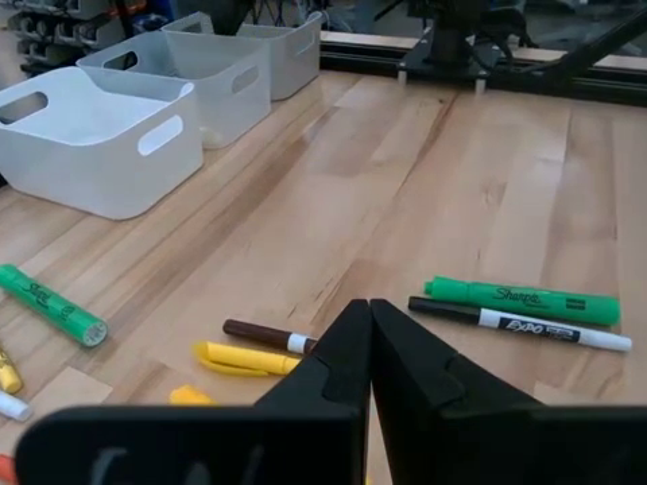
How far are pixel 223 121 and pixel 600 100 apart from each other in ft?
1.483

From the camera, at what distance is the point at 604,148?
17.50 inches

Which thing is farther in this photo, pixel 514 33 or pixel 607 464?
pixel 514 33

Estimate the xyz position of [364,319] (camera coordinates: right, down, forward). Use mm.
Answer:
(9, 16, 91)

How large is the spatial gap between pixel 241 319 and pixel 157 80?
0.287m

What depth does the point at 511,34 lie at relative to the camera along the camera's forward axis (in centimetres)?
65.0

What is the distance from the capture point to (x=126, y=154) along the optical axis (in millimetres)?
367

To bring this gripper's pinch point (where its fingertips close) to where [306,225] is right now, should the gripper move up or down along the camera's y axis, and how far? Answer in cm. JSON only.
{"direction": "up", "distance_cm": 3.4}

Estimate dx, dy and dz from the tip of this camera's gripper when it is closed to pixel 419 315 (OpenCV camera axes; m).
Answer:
(0.053, 0.030, 0.186)

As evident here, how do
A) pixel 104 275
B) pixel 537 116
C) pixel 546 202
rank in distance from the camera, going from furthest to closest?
pixel 537 116
pixel 546 202
pixel 104 275

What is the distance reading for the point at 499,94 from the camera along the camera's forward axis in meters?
0.558

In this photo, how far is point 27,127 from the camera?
0.475 meters

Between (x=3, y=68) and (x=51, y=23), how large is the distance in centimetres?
100.9

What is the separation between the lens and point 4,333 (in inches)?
12.03

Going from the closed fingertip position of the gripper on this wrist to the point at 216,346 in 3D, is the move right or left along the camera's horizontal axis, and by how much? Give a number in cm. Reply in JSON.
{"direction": "left", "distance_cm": 7.9}

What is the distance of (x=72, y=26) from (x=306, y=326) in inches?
122.86

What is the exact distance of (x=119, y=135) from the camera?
356 millimetres

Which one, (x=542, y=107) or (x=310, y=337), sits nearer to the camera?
(x=310, y=337)

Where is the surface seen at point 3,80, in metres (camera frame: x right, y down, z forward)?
(-2.333, -1.183, 3.206)

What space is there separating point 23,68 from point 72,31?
2.177ft

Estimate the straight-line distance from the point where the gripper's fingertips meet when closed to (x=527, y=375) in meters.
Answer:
0.193

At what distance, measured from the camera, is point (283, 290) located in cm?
32.1

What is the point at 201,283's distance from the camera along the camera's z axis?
0.332 m

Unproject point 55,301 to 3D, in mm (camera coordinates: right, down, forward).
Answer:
(-186, 41, 304)

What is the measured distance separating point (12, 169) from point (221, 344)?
0.297 metres

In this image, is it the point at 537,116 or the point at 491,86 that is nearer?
the point at 537,116

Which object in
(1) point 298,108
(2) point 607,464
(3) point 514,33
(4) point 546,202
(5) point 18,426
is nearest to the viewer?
(2) point 607,464
